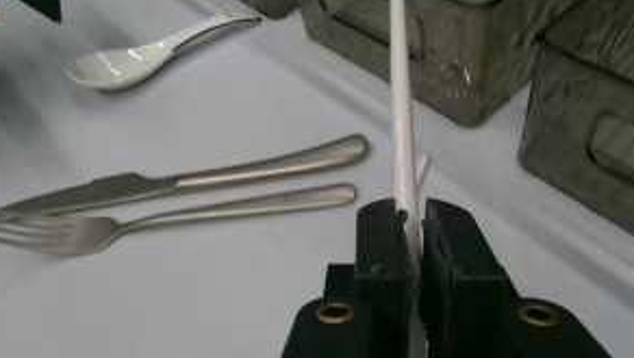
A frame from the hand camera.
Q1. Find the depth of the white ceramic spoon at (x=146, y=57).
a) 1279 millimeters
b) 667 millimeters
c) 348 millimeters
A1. c

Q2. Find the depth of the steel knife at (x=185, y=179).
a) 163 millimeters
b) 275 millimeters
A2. b

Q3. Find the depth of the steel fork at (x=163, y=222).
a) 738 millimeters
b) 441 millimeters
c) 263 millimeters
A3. c

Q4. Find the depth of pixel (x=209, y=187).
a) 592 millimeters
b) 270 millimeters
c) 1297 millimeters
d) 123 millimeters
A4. b

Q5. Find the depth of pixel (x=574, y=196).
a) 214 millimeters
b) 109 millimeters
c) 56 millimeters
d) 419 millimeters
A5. a

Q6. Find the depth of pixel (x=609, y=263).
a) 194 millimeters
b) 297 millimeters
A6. a

